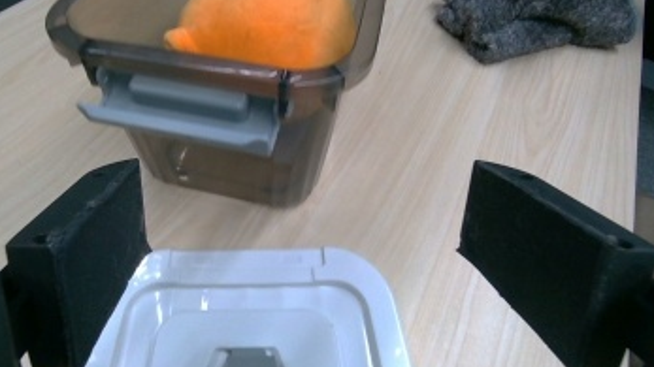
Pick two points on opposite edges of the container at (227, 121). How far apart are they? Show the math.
Real size ≈ 13.2 cm
Edge pixels: (85, 67), (368, 67)
Size in pixels = 368 - 85 = 283 px
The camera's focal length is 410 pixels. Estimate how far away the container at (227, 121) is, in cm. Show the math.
Distance = focal length · real size / size in pixels = 410 · 13.2 / 283 = 19.1 cm
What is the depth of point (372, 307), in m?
0.22
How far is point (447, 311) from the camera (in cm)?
23.6
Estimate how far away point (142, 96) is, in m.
0.19
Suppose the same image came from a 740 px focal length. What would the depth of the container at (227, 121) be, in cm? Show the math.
Distance = focal length · real size / size in pixels = 740 · 13.2 / 283 = 34.5 cm
